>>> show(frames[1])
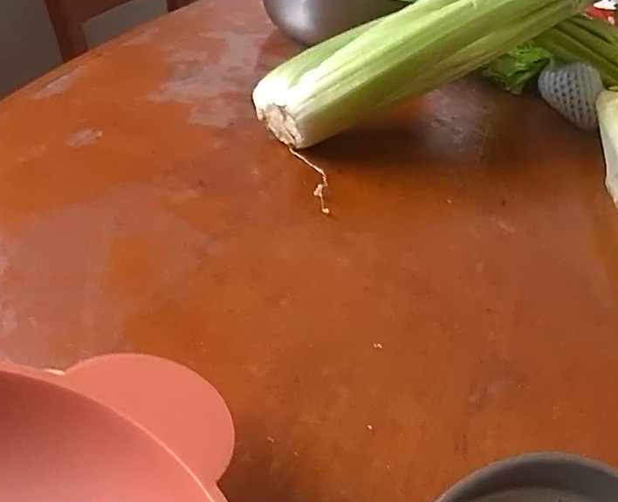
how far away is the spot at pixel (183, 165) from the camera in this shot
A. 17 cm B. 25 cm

B

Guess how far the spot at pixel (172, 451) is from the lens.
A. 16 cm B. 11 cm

B

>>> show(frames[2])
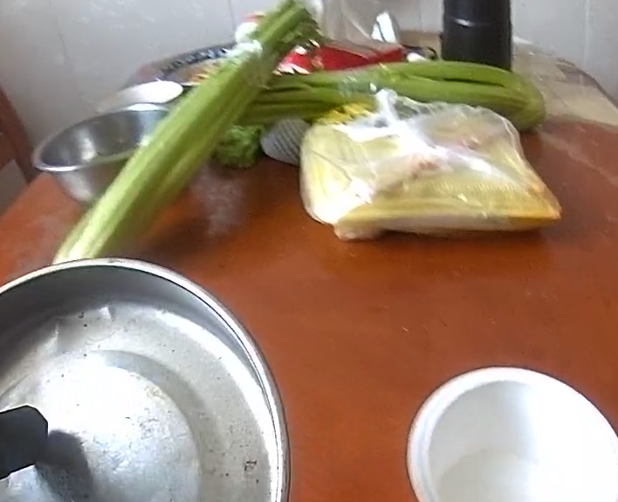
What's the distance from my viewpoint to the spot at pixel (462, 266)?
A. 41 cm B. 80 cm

A

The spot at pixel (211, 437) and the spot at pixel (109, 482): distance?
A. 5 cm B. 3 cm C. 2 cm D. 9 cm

B

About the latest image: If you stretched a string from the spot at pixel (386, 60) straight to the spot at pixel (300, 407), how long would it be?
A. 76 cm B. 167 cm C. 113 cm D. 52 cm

D

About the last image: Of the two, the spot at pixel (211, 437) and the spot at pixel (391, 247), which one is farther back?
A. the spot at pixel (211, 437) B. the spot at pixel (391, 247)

B

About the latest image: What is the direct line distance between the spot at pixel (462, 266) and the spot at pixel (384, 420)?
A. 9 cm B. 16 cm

B

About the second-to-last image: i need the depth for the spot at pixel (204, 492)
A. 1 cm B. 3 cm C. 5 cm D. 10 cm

D

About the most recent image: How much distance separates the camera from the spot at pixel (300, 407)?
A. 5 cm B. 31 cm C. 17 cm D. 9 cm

B

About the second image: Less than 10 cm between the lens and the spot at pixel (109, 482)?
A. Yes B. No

B

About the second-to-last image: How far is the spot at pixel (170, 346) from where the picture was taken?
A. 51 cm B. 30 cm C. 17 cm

C

